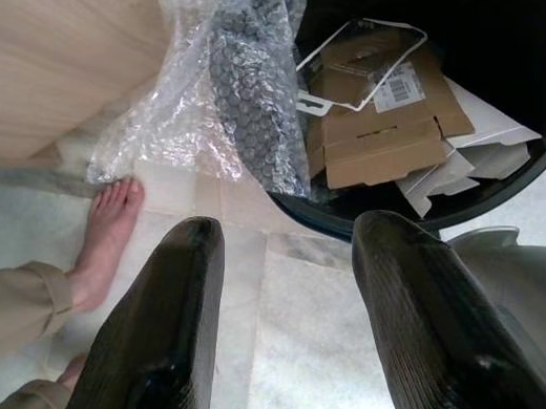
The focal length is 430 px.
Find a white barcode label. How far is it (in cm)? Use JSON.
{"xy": [402, 90], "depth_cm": 45.1}
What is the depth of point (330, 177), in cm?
40.0
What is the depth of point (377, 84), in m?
0.473
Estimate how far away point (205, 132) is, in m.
0.353
